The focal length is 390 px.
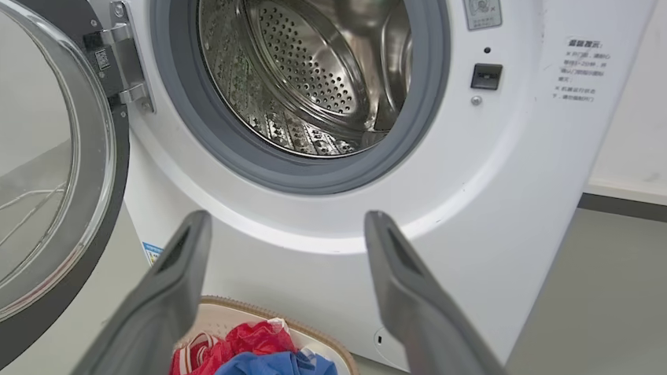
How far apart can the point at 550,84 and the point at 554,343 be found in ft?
1.790

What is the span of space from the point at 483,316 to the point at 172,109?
0.480 m

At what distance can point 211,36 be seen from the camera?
0.699 metres

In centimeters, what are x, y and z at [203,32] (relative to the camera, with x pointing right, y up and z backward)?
(-17.7, 21.1, -51.3)

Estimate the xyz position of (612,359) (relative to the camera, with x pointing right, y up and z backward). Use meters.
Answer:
(0.456, -0.284, -0.676)

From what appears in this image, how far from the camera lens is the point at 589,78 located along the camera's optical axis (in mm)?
325

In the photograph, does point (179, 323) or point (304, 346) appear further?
point (304, 346)

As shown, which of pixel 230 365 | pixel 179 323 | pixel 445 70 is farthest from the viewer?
pixel 230 365

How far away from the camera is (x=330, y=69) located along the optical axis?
2.651 feet

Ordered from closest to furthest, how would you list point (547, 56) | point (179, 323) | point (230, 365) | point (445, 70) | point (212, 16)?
point (179, 323), point (547, 56), point (445, 70), point (230, 365), point (212, 16)

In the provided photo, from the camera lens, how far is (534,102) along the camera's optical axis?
346mm

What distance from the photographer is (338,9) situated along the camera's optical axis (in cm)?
74.5

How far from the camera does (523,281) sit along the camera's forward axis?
448mm

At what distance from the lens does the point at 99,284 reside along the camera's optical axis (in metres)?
0.787

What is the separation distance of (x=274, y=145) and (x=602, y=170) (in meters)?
0.782

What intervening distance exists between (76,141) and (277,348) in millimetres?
379

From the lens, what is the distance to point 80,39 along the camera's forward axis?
0.407m

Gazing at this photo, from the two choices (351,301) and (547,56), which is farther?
(351,301)

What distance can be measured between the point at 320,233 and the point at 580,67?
0.330 meters

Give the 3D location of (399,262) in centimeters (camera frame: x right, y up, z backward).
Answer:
(1.5, -1.8, -9.4)

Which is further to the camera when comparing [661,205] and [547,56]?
[661,205]

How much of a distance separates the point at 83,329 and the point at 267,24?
71.1 centimetres

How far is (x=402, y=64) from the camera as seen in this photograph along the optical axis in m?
0.743
